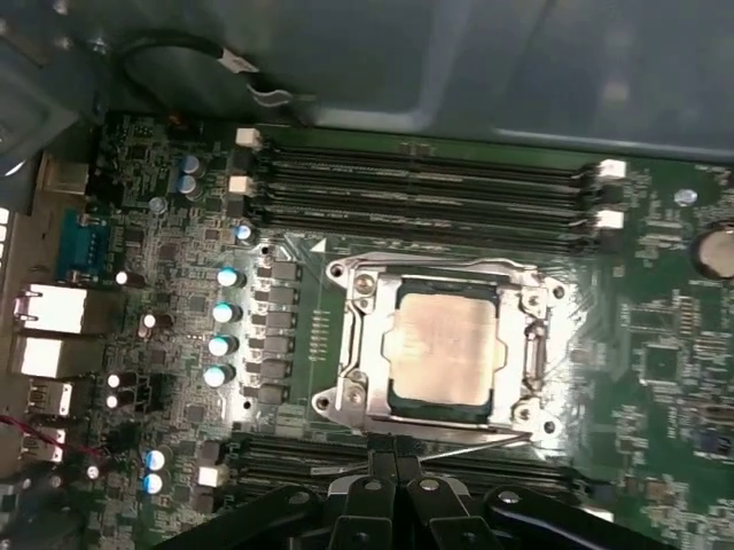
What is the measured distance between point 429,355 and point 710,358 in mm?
120

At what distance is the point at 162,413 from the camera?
0.630 feet

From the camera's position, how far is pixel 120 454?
0.189 meters

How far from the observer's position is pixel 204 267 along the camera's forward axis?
197 millimetres

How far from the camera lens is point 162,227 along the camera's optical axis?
199mm

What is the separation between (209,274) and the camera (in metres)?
0.197

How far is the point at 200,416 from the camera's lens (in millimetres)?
191

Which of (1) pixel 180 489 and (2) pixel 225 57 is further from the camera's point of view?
(1) pixel 180 489

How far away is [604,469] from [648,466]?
0.059 feet

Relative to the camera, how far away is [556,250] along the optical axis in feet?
0.633

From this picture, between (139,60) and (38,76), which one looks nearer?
(38,76)

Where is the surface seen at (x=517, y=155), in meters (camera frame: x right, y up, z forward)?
(0.066, 0.055, 0.197)

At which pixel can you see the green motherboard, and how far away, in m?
(654,345), 0.190 m

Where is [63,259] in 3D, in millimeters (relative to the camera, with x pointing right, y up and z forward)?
(-126, 9, 187)

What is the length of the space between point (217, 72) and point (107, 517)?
7.32 inches

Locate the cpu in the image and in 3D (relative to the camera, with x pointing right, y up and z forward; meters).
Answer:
(446, 345), at (0.032, -0.026, 0.184)

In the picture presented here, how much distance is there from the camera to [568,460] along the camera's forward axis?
0.612 feet

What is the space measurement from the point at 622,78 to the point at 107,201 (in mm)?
200
